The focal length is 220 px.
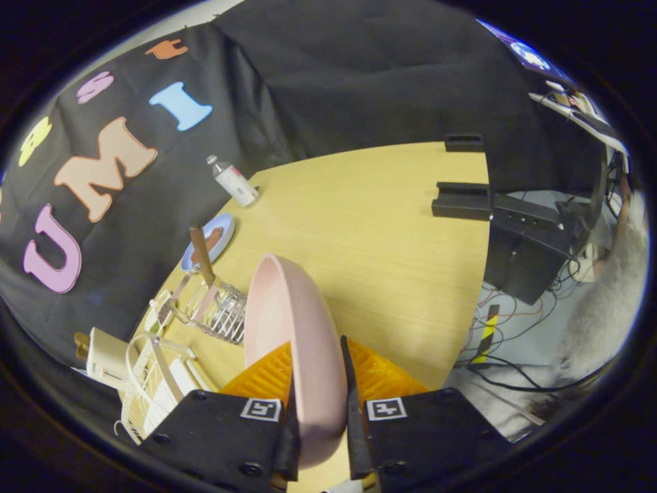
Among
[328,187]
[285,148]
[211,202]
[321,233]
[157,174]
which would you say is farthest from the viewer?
[285,148]

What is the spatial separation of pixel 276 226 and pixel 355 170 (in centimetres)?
22.2

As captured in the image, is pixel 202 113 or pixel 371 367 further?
pixel 202 113

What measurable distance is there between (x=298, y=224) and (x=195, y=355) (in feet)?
1.109

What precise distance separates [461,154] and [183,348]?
62.1 centimetres

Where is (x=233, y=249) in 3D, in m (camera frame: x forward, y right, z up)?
(0.488, -0.220, -0.007)

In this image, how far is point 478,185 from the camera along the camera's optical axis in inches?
8.52

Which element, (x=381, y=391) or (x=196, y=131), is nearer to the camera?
(x=381, y=391)

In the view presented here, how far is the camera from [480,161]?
0.924ft

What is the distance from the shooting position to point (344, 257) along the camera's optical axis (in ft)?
0.954

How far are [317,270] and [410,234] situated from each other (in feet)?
0.434

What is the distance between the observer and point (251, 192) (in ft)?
1.943

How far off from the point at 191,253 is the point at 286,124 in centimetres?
85.3

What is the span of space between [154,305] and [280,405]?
0.664 m

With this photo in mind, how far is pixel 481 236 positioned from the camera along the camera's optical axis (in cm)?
20.2

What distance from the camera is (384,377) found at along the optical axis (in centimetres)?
8.3

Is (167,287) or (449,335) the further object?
(167,287)

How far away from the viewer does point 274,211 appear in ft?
1.692

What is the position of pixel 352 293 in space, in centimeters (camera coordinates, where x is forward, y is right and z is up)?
(24.2, 2.6, -5.9)

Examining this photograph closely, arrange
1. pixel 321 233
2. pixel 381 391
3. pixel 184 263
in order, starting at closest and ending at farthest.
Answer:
pixel 381 391 < pixel 321 233 < pixel 184 263

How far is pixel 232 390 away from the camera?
2.73 inches

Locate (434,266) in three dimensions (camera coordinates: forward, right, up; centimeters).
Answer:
(21.2, 10.9, -2.2)

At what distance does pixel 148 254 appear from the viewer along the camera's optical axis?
2.144 ft
